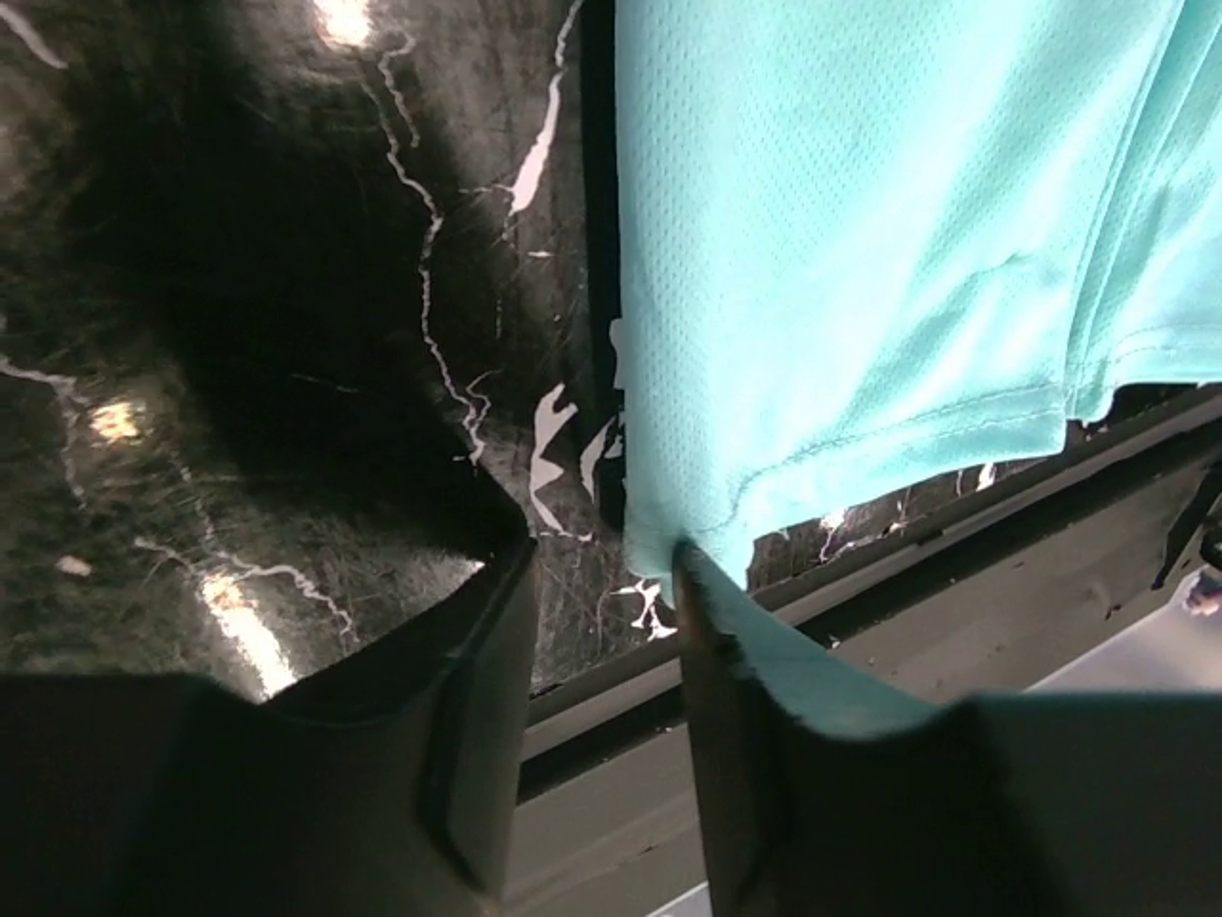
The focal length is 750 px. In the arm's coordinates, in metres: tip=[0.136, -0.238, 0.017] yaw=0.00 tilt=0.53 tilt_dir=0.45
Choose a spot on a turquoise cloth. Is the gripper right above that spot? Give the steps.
Turquoise cloth: pixel (923, 224)
Where the gripper would land: (583, 533)
Offset right in the image ≈ 0.070 m
Offset up in the image ≈ 0.057 m
Image right, in the arm's axes = (cos(yaw), sin(yaw)) = (cos(0.00), sin(0.00)) = (1.000, 0.000)
Image up, in the arm's axes = (-sin(yaw), cos(yaw)) = (0.000, 1.000)
Move = offset right × image right + offset up × image up = 0.070 × (1.000, 0.000) + 0.057 × (0.000, 1.000) = (0.070, 0.057) m
New position = tip + move = (0.136, -0.238) + (0.070, 0.057) = (0.206, -0.181) m
Distance to move = √(0.070² + 0.057²) = 0.090 m
Lined up (within 0.02 m)? 0.090 ≥ 0.02, so no
